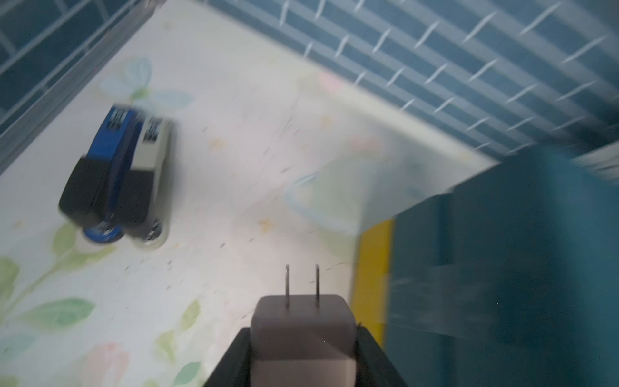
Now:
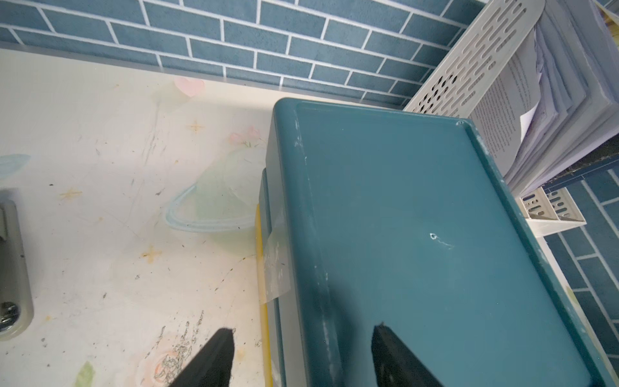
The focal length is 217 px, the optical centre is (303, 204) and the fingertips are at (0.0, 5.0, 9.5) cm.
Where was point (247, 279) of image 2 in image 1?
[341, 285]
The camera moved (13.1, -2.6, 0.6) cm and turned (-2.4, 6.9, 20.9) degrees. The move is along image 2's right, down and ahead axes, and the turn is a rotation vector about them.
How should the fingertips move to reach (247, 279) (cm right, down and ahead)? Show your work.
In image 1: (341, 285)
Lens distortion: small
Corrected for the turn = (341, 285) rotated by (2.4, -6.9, -20.9) degrees = (338, 260)
Parallax in x = 338 - 247 = 91 px
Pixels from centre = 338 - 303 = 35 px
Depth = (focal length × move right - pixels from centre × move ahead) / parallax = (217 × 13.1 - 35 × 0.6) / 91 = (2842.7 - 21) / 91 = 2821.7 / 91 = 31.0 cm
Right of the camera ≈ -7.9 cm
Down from the camera ≈ 10.0 cm
From the fingertips = (right, down, depth) - fingertips = (-7.9, 10.0, 31.0) - (0.0, 5.0, 9.5) = (-7.9, 5.0, 21.5) cm
Between the fingers? no
